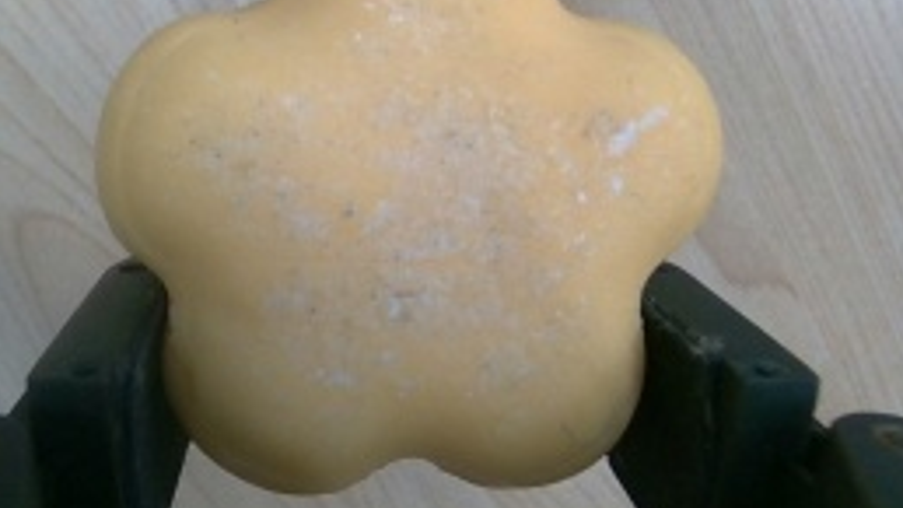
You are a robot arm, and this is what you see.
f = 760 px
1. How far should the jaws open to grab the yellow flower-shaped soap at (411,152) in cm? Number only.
5.9
